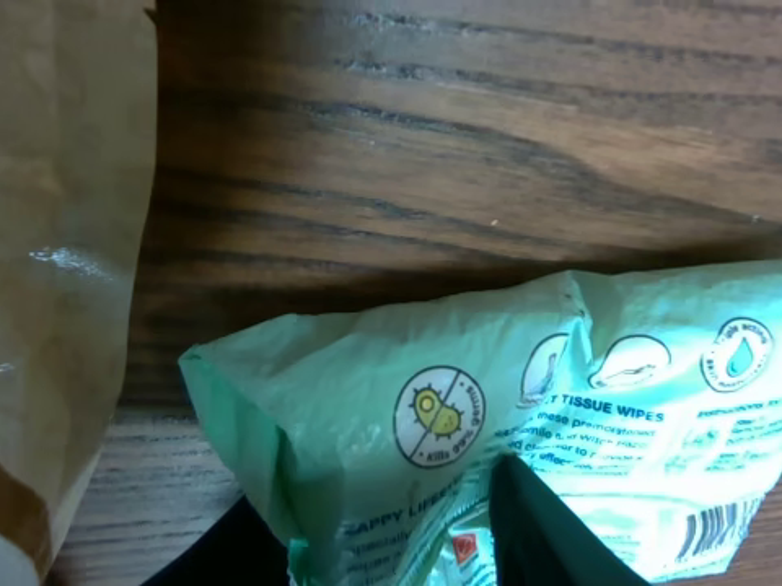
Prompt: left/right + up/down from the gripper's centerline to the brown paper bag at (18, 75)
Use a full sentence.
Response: Aligning the claw with the brown paper bag in the gripper's frame takes 3.7 cm left and 6.9 cm up.

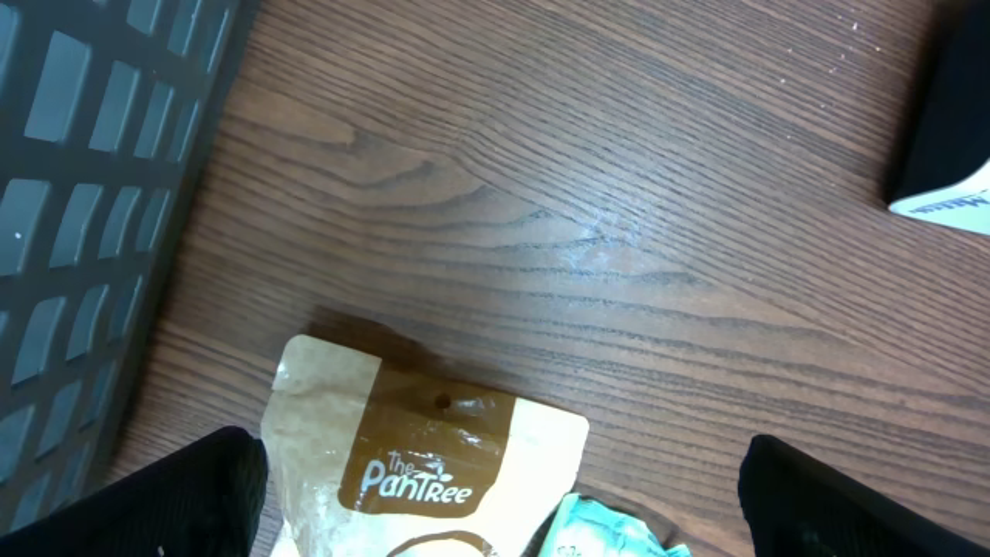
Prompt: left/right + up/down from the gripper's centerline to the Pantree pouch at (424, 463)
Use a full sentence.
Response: Aligning the claw with the Pantree pouch at (424, 463) in the gripper's frame takes 3.2 cm left and 10.3 cm down.

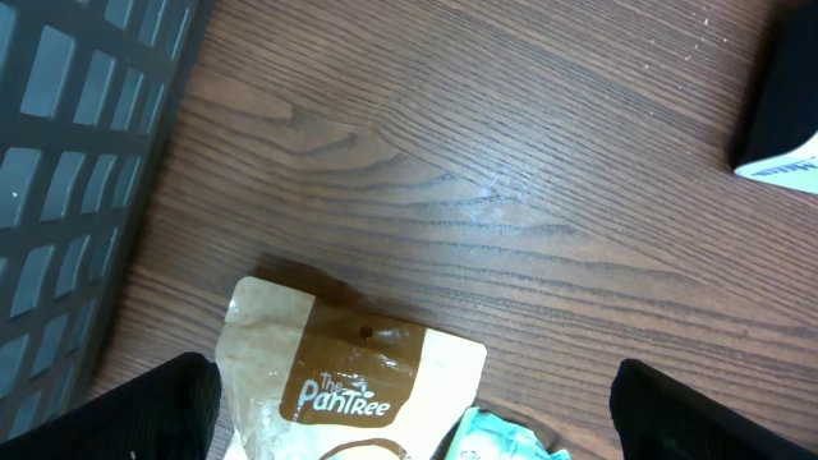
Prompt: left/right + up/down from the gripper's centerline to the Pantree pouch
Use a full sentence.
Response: Aligning the claw with the Pantree pouch in the gripper's frame takes 3.2 cm left and 10.3 cm down.

